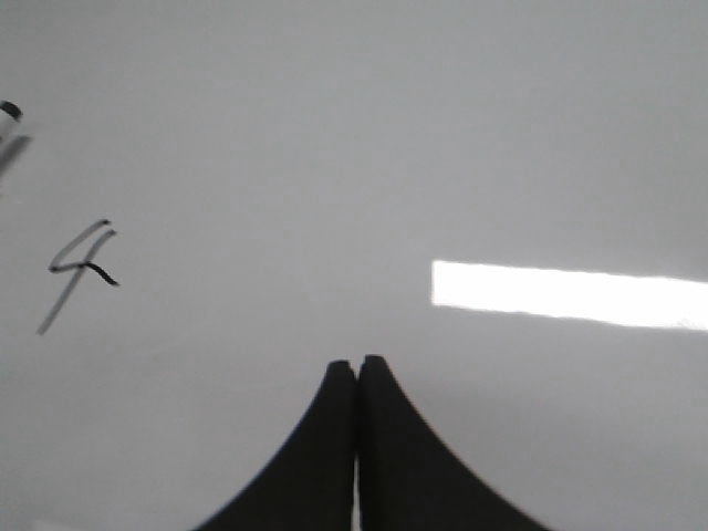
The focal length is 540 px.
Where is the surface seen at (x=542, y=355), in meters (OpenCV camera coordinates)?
(0.073, 0.040, 0.214)

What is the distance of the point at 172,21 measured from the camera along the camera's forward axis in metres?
0.399

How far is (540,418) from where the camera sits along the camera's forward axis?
0.203 metres

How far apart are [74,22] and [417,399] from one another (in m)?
0.410

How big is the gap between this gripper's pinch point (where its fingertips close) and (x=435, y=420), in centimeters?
10.4

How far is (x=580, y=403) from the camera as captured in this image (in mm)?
203

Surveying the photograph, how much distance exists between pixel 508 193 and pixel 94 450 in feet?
0.723

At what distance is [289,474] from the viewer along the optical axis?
0.074 metres

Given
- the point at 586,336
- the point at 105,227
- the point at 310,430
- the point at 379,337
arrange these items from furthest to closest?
the point at 105,227 > the point at 379,337 > the point at 586,336 > the point at 310,430

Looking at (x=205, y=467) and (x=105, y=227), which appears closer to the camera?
(x=205, y=467)

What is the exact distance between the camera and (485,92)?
28.9cm

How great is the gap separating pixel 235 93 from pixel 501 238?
19.6 cm

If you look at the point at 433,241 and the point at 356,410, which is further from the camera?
the point at 433,241

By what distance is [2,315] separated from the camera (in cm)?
29.6

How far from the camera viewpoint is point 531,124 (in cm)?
27.1

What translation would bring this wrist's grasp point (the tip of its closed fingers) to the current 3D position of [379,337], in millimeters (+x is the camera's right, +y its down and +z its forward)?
(9, 5, 117)

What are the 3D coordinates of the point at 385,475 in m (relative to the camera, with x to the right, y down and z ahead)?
(0.004, 0.030, 0.074)

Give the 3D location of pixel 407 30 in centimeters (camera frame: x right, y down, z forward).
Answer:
(3.0, -13.6, 33.0)

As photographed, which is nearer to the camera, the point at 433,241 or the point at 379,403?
the point at 379,403

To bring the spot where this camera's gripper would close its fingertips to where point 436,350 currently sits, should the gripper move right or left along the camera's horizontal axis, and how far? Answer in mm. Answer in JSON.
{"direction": "right", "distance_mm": 32}

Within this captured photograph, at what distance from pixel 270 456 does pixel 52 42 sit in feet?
1.250

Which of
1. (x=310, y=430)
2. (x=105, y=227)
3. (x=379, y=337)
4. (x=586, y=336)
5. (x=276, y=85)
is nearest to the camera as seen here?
(x=310, y=430)

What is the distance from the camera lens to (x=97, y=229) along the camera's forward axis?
1.022 feet

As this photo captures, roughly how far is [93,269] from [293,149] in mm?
127

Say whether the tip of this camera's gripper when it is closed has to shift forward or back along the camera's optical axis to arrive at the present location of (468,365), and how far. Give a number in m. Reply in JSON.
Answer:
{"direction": "forward", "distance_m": 0.102}

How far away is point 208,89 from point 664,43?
0.261 meters

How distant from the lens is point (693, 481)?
182mm
